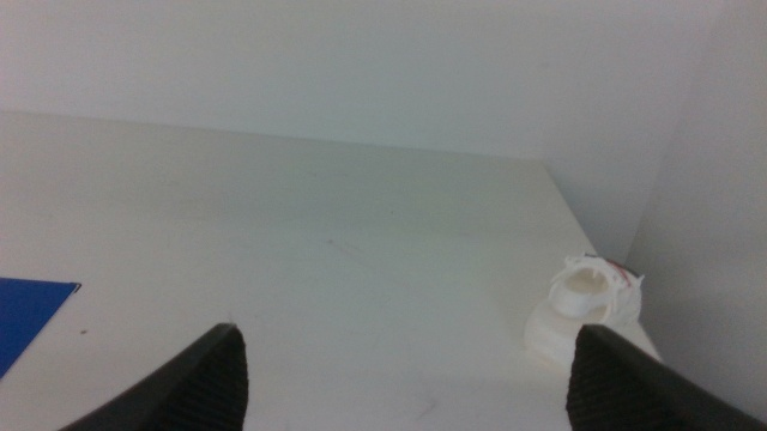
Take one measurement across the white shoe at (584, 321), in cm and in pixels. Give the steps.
Physical span ~ 7.9 cm
Edges: (558, 366), (618, 264)
Span in the image = sqrt((618 - 558)**2 + (366 - 264)**2) = 118 px
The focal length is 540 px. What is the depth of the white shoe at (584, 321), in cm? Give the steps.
Depth = focal length * physical span / span in the image = 540 * 7.9 / 118 = 36.2 cm
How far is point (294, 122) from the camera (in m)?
0.660
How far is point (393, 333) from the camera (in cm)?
36.7
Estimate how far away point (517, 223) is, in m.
0.531
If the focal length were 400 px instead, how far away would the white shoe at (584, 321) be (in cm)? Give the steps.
Depth = focal length * physical span / span in the image = 400 * 7.9 / 118 = 26.8 cm
